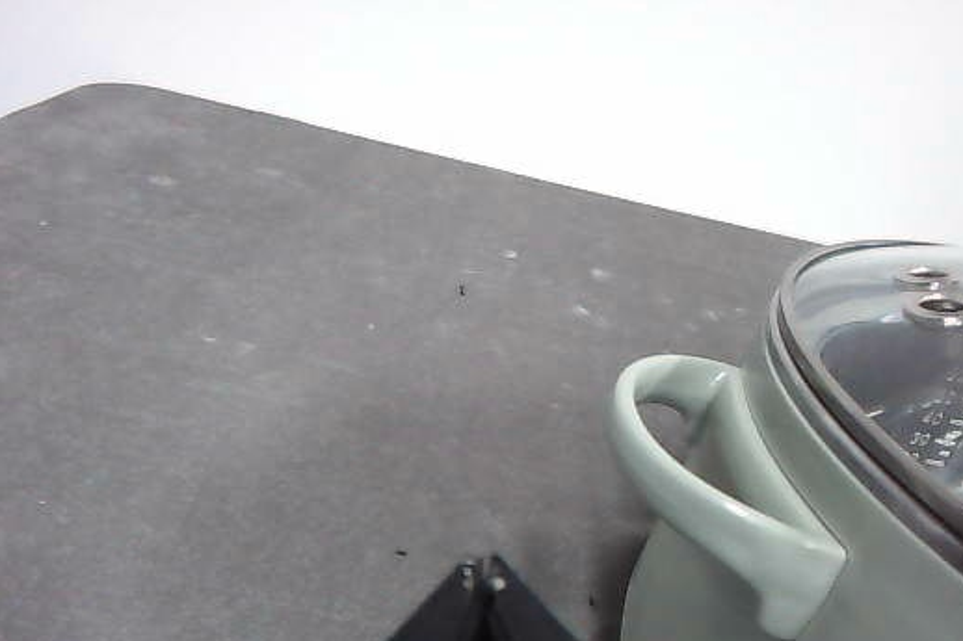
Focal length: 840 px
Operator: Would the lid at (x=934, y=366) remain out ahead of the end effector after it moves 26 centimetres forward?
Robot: no
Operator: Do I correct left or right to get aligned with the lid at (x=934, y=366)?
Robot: I'm going with right.
